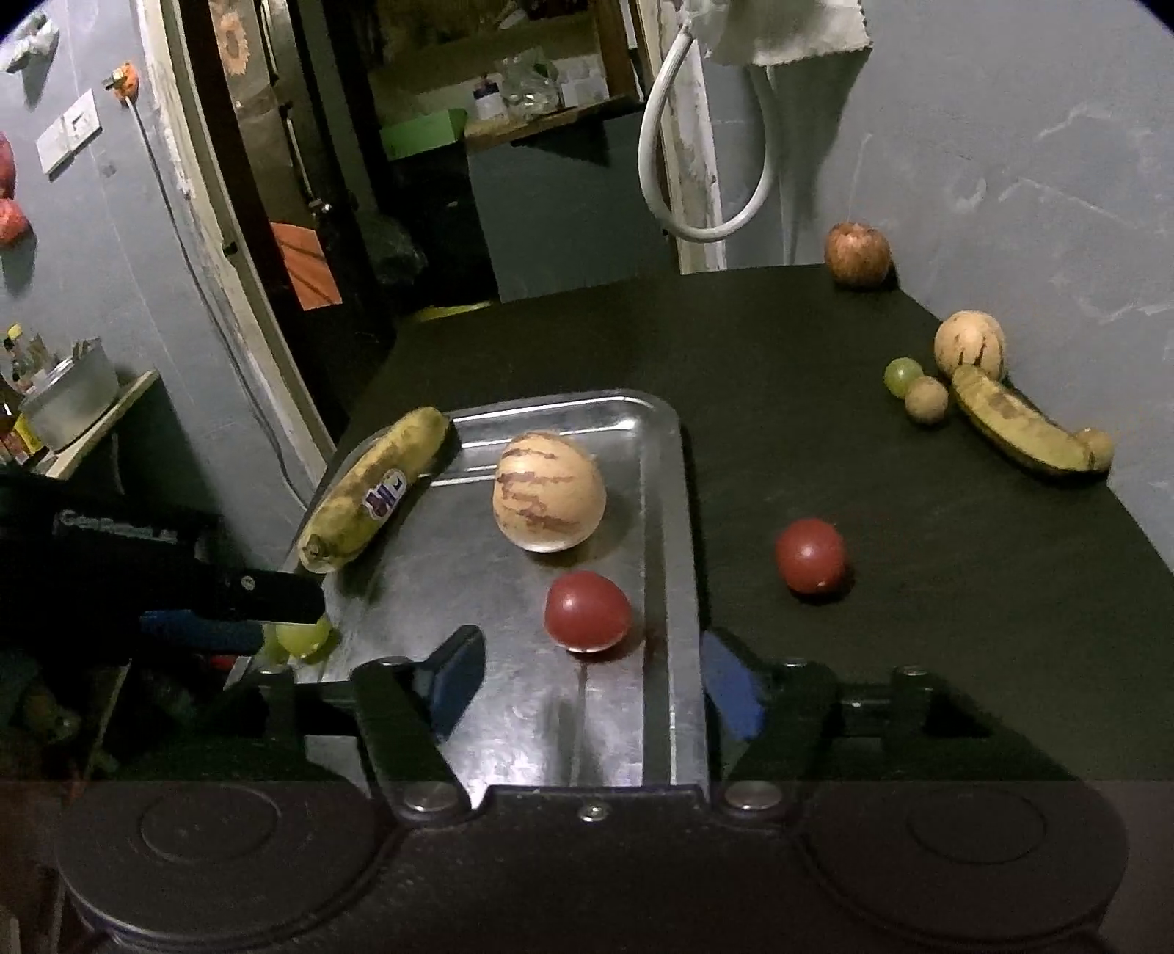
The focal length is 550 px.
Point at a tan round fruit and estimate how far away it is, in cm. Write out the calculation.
Location: (548, 485)
Edges: (549, 432), (549, 552)
Apparent span = 552 - 432 = 120 px
Real span ≈ 5.1 cm
Distance = focal length · real span / apparent span = 550 · 5.1 / 120 = 23.4 cm
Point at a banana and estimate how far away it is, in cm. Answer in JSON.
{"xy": [373, 488], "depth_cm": 27.4}
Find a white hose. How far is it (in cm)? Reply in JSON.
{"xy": [650, 130], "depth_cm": 49.9}
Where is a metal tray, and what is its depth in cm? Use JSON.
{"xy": [548, 717], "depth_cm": 19.1}
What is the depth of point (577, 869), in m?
0.044
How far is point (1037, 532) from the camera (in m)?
0.204
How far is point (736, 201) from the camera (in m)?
0.666
